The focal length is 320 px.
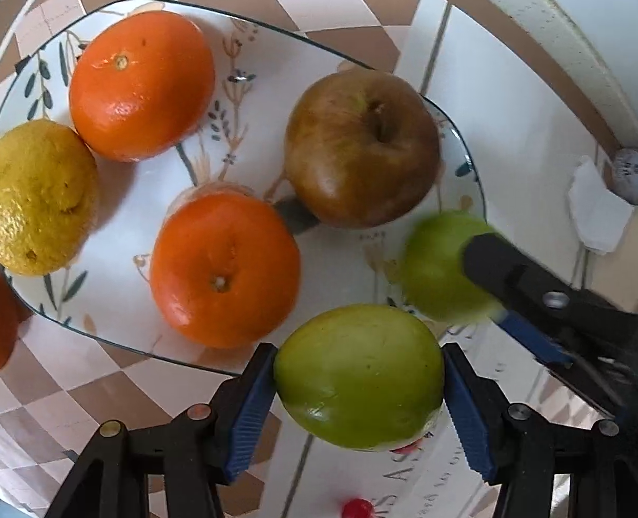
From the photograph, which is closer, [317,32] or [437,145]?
[437,145]

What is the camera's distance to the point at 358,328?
0.099m

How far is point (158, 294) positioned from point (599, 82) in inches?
15.33

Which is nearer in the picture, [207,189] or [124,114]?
[124,114]

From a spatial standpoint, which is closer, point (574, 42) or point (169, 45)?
point (169, 45)

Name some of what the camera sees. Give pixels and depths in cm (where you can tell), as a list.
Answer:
- yellow citrus (37, 196)
- brown apple (363, 146): 10.5 cm
- glass plate (470, 170)
- green apple (360, 377): 9.0 cm
- small red fruit (357, 514): 19.5 cm

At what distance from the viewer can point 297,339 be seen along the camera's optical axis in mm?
105

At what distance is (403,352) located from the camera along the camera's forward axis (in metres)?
0.094

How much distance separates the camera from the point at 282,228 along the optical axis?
12.2 centimetres

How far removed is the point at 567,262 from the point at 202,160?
0.312 metres

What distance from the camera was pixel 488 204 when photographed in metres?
0.201

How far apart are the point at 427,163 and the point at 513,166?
5.47 inches

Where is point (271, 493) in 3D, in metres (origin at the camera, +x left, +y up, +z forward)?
(0.041, -0.173, 0.192)

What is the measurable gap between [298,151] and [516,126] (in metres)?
0.193

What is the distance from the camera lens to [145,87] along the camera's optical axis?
0.089 meters

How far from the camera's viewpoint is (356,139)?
10.4cm

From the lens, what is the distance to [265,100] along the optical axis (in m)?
0.144

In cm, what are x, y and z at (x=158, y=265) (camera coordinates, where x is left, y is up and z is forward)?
(5.8, -0.2, 10.6)
